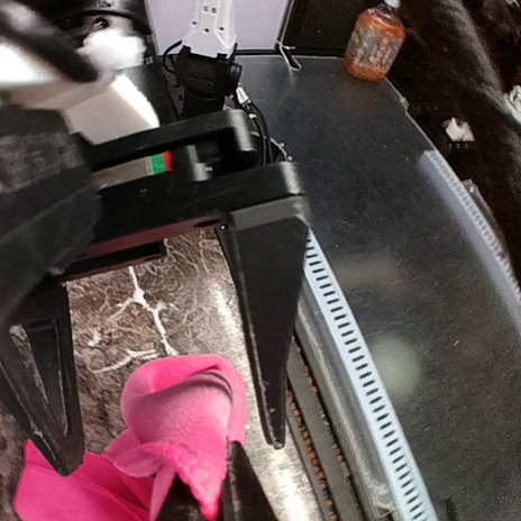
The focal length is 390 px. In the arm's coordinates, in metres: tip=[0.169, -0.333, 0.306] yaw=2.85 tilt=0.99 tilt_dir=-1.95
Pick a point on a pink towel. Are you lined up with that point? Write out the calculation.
Pink towel: at (194, 419)
Where the gripper would land if it went straight down: (215, 457)
Offset right in the picture ~ -0.006 m
Offset up in the picture ~ 0.010 m
Picture right, in the arm's axes = (cos(yaw), sin(yaw)) = (cos(2.85), sin(2.85)) = (-0.958, 0.287)
Picture up, in the arm's axes = (-sin(yaw), cos(yaw)) = (-0.287, -0.958)
Move = offset right * picture right + offset up * picture up = -0.006 * (-0.958, 0.287) + 0.010 * (-0.287, -0.958) = (0.003, -0.011) m
New position = tip + move = (0.169, -0.333) + (0.003, -0.011) = (0.172, -0.344) m
Distance to move = sqrt(0.003**2 + (-0.011)**2) = 0.011 m
Lined up (within 0.02 m)? 0.011 < 0.02, so yes
